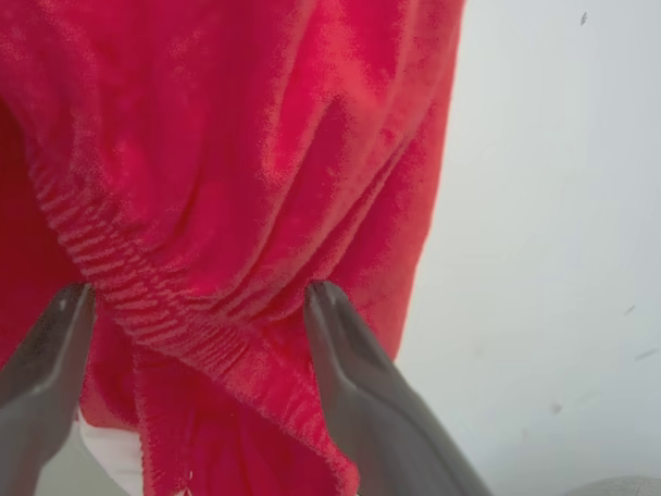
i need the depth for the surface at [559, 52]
49.4 centimeters

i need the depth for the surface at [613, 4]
47.1 centimeters

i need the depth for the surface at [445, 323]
59.7 centimeters

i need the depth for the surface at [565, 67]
49.5 centimeters

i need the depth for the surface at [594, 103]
49.7 centimeters

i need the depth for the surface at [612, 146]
50.1 centimeters

